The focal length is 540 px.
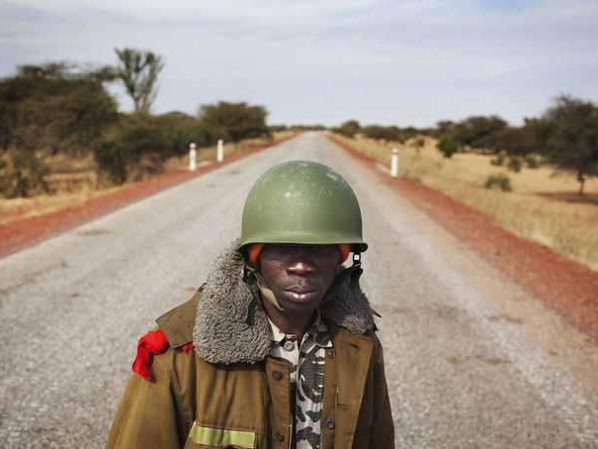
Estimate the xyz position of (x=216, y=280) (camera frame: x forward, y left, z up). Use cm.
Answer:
(157, 24, -16)

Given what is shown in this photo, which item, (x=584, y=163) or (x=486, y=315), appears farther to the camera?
(x=584, y=163)

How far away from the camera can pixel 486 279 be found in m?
6.92

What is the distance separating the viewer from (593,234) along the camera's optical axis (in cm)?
1188

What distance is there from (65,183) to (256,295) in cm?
2078

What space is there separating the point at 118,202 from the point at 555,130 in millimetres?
20075

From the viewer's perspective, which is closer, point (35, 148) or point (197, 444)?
point (197, 444)

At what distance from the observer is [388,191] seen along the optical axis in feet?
50.9

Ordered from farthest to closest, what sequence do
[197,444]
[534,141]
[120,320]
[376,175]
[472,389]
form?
[534,141]
[376,175]
[120,320]
[472,389]
[197,444]

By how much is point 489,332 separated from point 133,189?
12198 mm

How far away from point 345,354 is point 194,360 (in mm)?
457

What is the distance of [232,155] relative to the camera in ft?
102

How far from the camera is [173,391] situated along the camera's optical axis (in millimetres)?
1425

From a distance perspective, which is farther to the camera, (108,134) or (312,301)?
(108,134)

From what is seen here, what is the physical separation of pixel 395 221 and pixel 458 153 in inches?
2047

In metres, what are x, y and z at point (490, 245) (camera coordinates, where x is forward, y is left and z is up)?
(8.97, -3.15, -0.35)

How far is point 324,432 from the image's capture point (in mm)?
1582

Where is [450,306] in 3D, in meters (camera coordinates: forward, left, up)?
(5.86, -1.63, -0.88)

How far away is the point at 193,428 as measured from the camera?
1.44m

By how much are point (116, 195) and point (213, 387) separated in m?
13.5

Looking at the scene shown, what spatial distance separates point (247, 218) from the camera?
161 cm

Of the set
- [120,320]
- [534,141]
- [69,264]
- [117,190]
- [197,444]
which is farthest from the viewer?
[534,141]

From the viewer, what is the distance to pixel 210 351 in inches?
56.7
